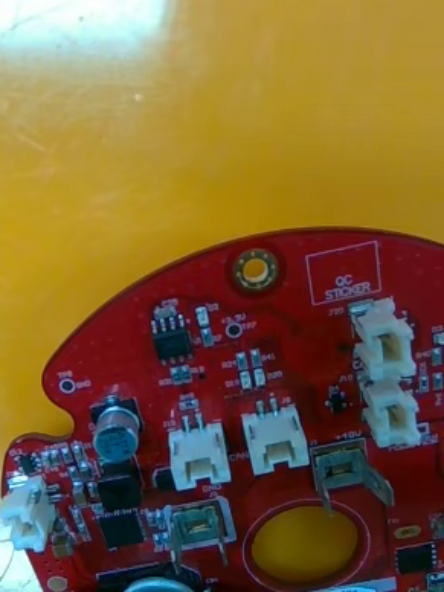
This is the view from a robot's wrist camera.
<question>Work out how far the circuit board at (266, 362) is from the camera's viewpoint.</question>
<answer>8.6 cm</answer>
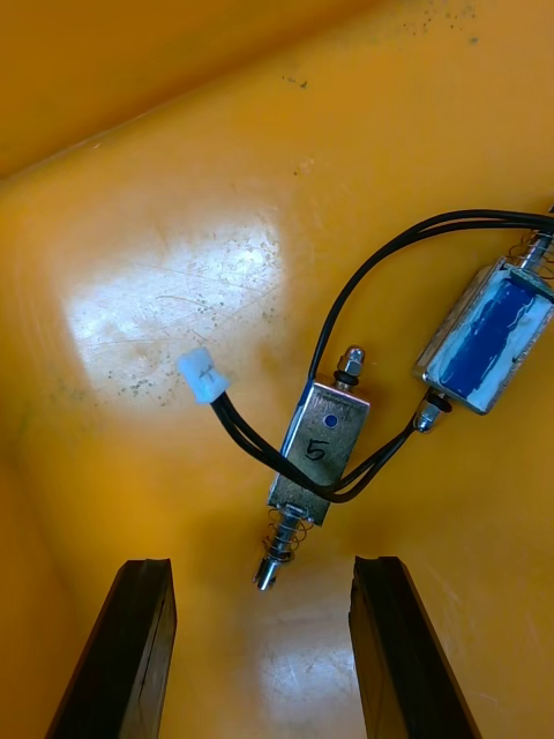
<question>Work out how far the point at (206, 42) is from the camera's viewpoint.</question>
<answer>9.5 cm</answer>
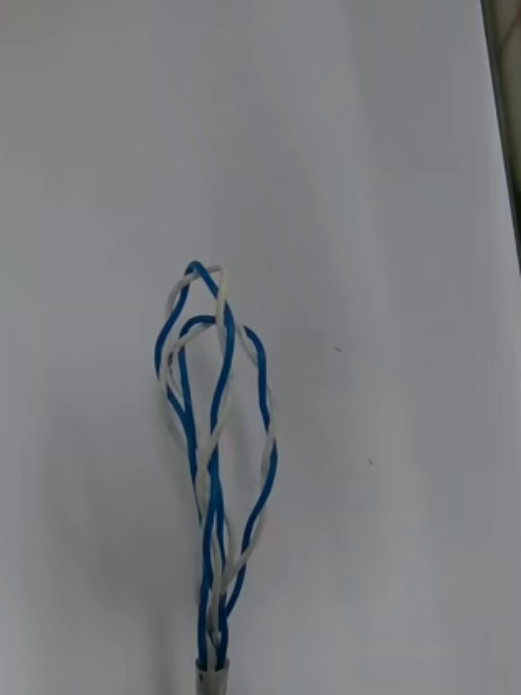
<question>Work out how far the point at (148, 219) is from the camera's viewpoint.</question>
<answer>11.7 cm</answer>
